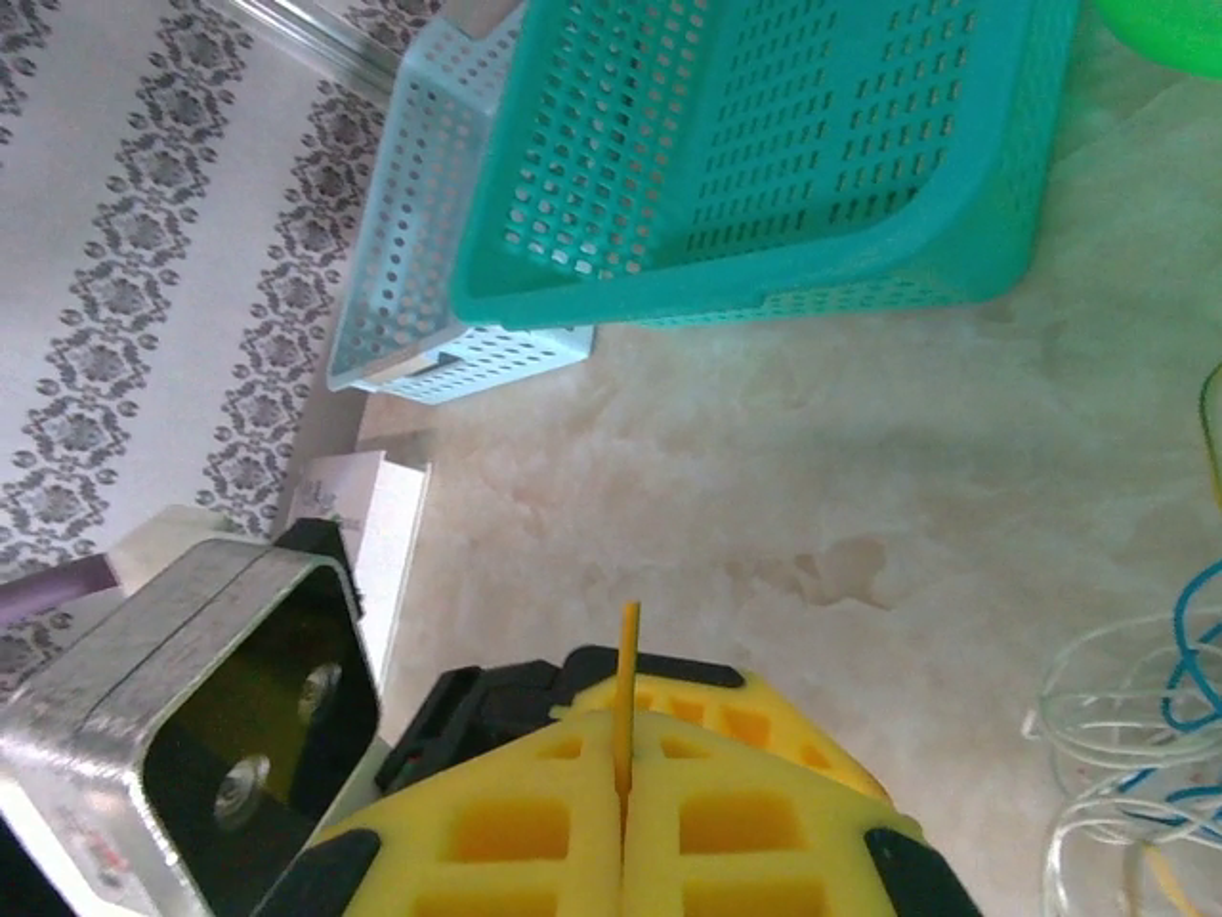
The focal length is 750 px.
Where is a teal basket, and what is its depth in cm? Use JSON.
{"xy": [701, 161], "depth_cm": 40.6}
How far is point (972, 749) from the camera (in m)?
0.236
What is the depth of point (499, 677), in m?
0.171
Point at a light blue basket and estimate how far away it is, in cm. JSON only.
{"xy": [409, 367], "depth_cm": 45.1}
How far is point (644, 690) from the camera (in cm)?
15.6
